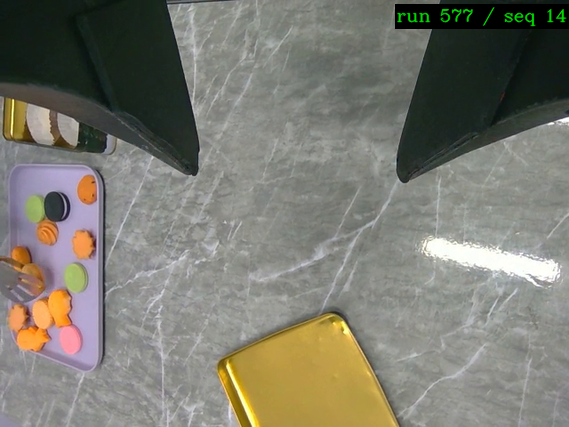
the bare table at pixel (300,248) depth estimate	37.5 cm.
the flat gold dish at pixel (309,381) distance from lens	37.4 cm.
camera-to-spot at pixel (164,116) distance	10.7 cm.
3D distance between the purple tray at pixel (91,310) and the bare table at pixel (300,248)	35.3 cm.
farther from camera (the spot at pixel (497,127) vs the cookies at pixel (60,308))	The cookies at pixel (60,308).
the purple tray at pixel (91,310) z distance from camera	51.4 cm.
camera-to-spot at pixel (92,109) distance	7.9 cm.
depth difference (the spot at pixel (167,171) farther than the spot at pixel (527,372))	15.3 cm.
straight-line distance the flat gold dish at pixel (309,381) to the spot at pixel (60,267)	42.3 cm.
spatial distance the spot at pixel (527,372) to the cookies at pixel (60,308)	59.8 cm.
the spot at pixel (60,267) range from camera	53.9 cm.
